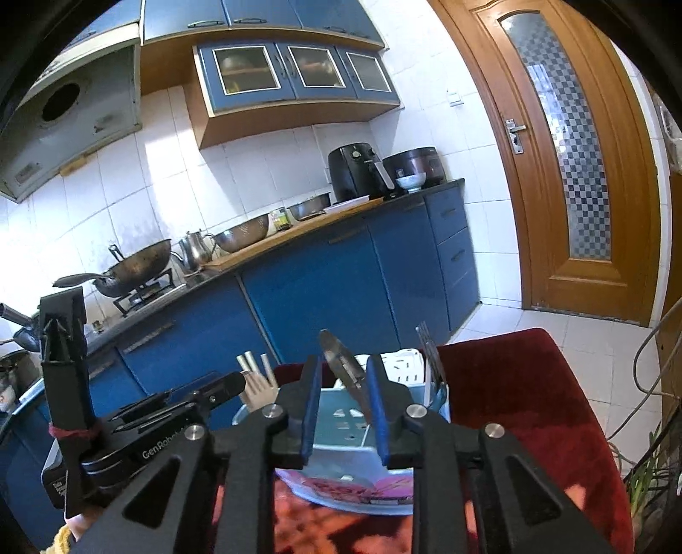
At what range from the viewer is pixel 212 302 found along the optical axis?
0.60 m

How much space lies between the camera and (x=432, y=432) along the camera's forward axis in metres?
0.07

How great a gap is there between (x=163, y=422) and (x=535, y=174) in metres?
1.48

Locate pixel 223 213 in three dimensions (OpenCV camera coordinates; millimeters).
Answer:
(-532, -370, 1050)

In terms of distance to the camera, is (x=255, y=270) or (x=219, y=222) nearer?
(x=255, y=270)

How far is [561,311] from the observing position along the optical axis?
1093 millimetres

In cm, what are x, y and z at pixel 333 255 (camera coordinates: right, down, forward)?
(-2.7, -12.8, 81.3)

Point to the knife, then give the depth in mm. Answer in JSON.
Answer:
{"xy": [345, 371], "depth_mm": 206}

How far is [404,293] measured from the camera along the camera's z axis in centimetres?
103.9

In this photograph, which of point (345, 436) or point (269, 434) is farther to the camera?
point (345, 436)

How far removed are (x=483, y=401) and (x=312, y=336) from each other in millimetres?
571

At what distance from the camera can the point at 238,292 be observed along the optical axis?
0.65 m

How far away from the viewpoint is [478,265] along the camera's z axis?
56.54 inches

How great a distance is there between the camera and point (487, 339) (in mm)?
414

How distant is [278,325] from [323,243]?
0.911 ft

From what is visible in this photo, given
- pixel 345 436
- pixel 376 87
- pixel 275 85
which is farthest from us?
pixel 376 87

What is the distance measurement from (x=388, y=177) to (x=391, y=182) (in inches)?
1.00

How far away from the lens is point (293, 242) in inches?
28.27
